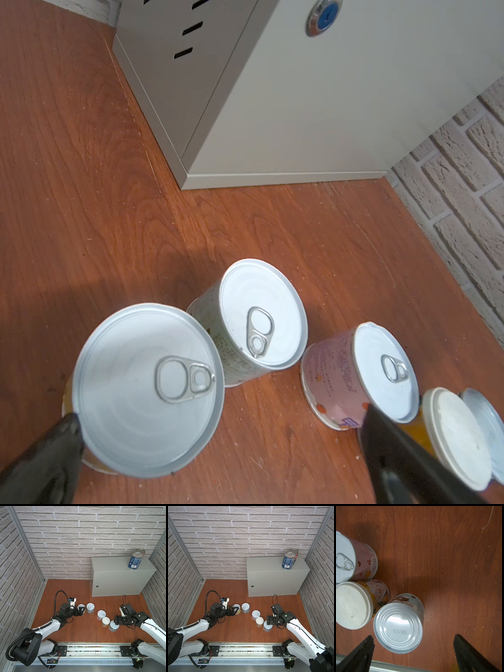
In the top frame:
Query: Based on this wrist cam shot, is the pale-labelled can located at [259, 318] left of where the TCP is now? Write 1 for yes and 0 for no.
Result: 0
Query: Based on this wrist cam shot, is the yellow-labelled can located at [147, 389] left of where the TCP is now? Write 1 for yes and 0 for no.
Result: 1
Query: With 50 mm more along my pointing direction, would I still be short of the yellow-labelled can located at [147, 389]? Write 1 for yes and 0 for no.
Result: 0
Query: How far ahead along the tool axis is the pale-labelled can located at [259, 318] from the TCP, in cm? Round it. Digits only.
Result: 10
